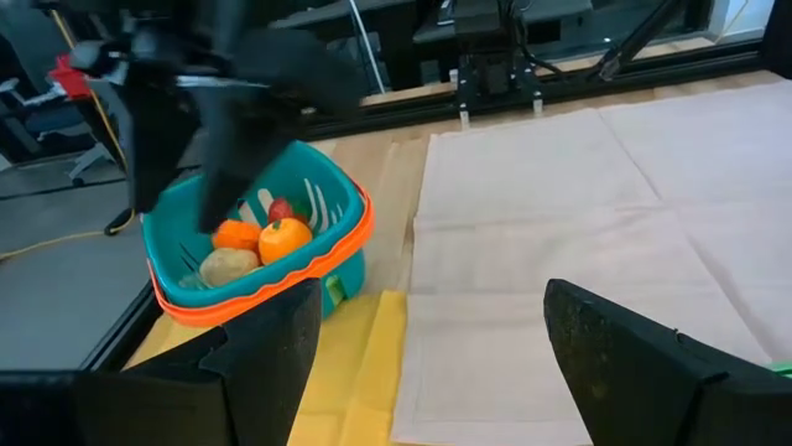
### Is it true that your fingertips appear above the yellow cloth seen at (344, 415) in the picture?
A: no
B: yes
B

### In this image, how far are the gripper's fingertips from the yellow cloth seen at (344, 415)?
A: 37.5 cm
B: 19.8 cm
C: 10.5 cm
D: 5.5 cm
B

